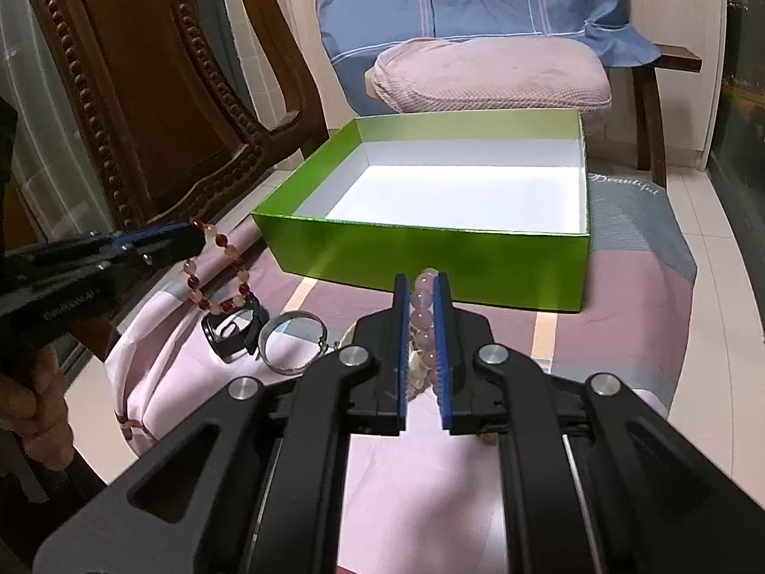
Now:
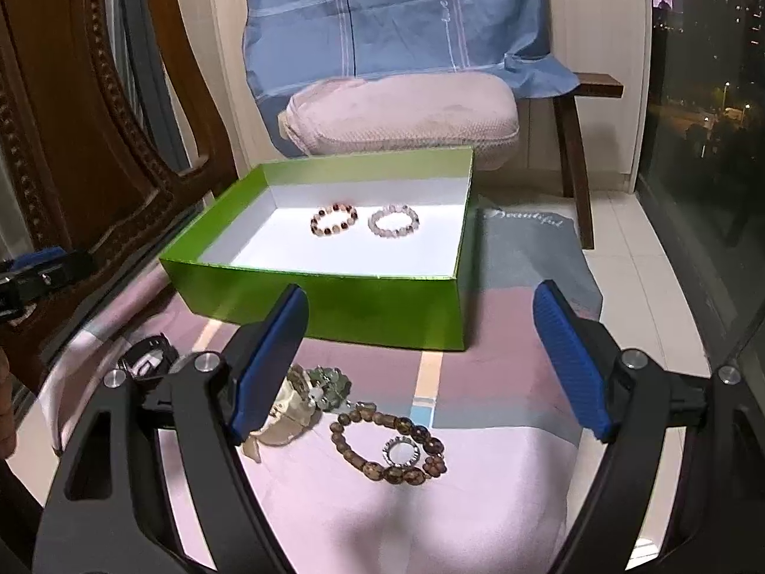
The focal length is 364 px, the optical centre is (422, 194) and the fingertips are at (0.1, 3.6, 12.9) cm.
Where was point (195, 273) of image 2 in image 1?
[289, 227]
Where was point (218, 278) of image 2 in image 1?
[314, 232]
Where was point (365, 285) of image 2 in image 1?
[478, 239]
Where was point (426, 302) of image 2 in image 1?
[545, 260]
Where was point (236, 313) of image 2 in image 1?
[333, 270]
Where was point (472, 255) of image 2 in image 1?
[588, 215]
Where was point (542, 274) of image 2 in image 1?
[646, 239]
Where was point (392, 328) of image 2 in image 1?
[504, 286]
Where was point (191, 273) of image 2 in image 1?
[284, 228]
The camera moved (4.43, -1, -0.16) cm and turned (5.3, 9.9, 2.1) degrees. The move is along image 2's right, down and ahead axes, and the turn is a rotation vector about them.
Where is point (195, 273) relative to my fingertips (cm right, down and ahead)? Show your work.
In image 1: (289, 227)
Lens distortion: too large to triangulate
Estimated depth: about 26.0 cm
Right of the camera: about -19.3 cm
Down from the camera: about 6.7 cm
Offset = (right, down, depth) - fingertips = (-19.3, 6.7, 26.0) - (0.1, 3.6, 12.9) = (-19.4, 3.1, 13.1) cm
If I closed now, would that point be between the fingertips? no
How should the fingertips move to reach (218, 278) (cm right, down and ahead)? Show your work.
In image 1: (314, 232)
Lens distortion: too large to triangulate
Estimated depth: about 25.5 cm
Right of the camera: about -16.5 cm
Down from the camera: about 6.8 cm
Offset = (right, down, depth) - fingertips = (-16.5, 6.8, 25.5) - (0.1, 3.6, 12.9) = (-16.6, 3.2, 12.6) cm
If I closed now, would that point be between the fingertips? no
